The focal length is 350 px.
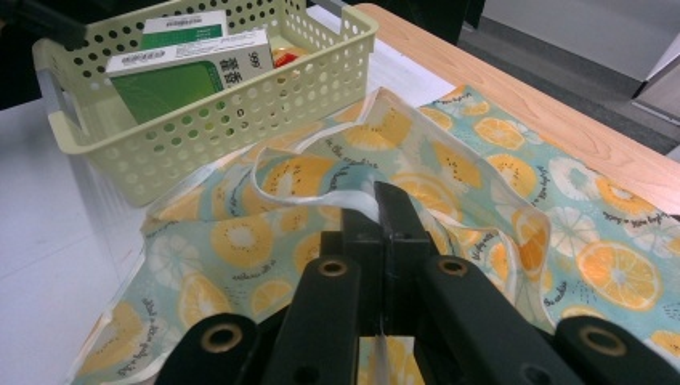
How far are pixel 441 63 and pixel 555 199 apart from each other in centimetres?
26.9

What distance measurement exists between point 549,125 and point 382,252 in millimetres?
395

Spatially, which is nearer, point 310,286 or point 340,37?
point 310,286

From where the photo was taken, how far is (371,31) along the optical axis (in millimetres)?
344

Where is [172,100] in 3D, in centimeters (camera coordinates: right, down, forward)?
(-15.3, -8.4, 31.8)

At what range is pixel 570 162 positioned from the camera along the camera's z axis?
0.31 m

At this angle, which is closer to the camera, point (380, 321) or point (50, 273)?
point (380, 321)

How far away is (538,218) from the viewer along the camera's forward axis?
0.26 meters

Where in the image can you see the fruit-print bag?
[481,175]

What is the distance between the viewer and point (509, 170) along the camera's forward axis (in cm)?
30.5

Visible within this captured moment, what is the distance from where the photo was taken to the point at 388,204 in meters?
0.10

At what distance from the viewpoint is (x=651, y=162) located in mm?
352

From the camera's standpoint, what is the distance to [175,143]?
297 mm

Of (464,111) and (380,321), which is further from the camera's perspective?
(464,111)

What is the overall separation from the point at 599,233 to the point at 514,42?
165.0 cm

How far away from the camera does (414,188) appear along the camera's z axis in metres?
0.30

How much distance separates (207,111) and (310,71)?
0.336 feet

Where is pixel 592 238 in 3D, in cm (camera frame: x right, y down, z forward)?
(19.7, 3.6, 26.9)
